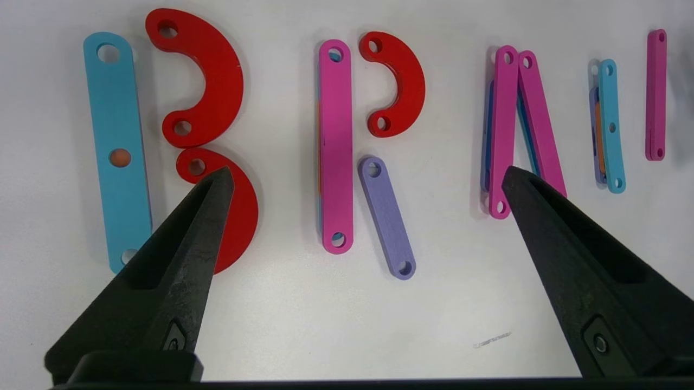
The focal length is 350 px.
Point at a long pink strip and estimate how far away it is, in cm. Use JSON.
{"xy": [505, 69], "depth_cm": 26.2}
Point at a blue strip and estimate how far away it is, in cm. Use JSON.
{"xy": [109, 75], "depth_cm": 16.8}
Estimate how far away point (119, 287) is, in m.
0.072
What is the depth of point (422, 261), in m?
0.253
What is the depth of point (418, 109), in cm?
24.0
